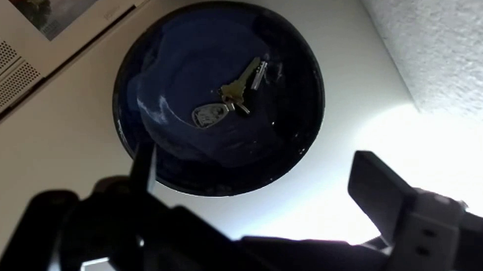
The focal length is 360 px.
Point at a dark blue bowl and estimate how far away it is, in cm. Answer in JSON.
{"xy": [222, 160], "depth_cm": 39.0}
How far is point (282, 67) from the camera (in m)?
0.338
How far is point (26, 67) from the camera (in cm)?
54.4
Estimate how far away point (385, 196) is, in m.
0.135
